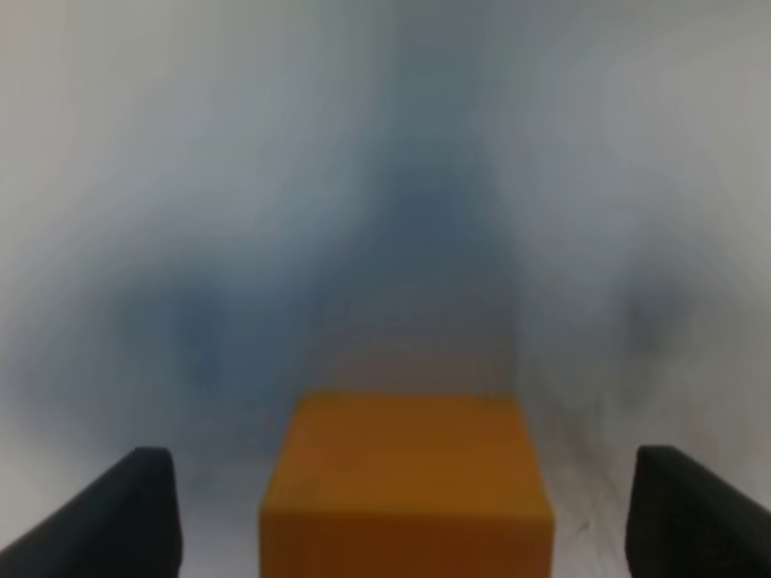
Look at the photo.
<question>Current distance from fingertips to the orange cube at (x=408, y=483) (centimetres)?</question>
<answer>1.5 cm</answer>
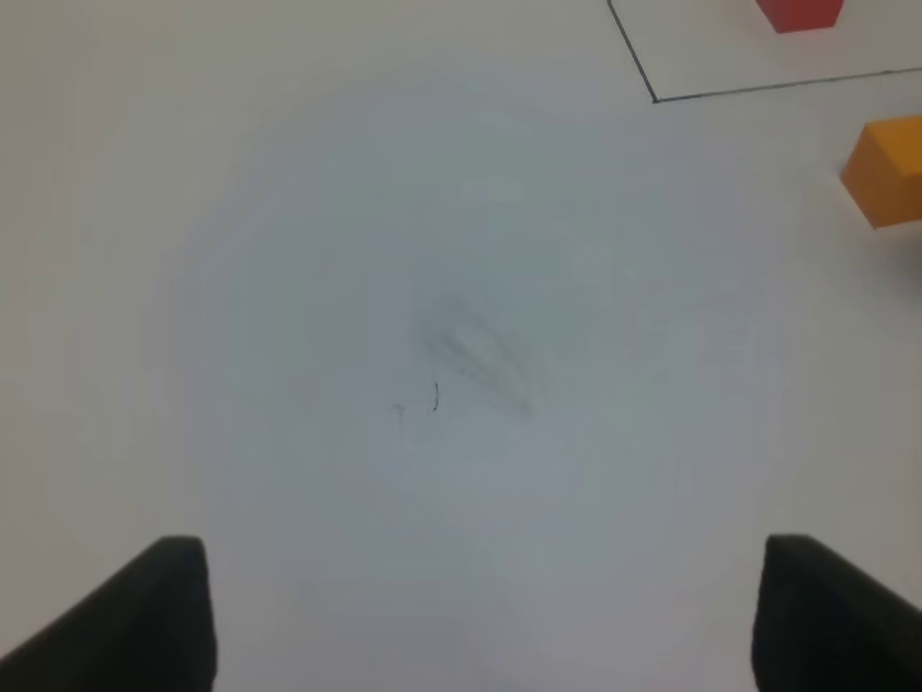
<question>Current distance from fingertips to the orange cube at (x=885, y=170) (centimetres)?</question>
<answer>40.3 cm</answer>
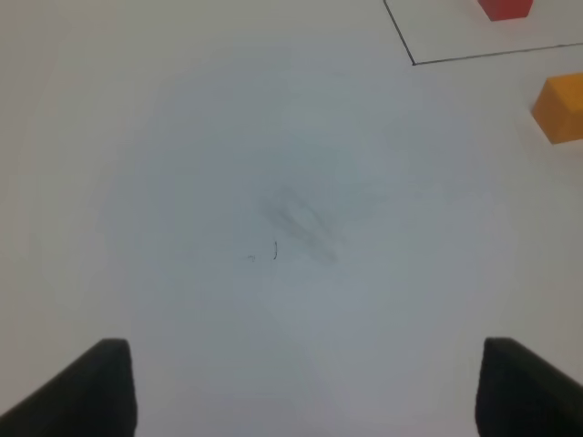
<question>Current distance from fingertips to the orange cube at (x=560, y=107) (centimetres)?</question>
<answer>40.3 cm</answer>
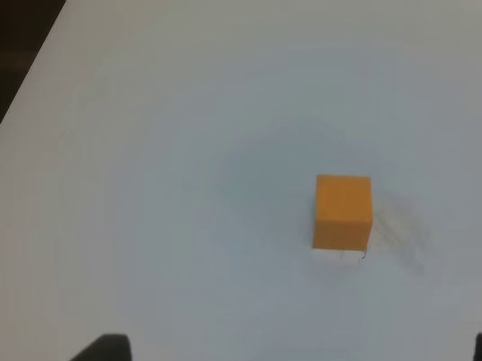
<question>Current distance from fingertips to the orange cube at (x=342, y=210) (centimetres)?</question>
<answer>25.4 cm</answer>
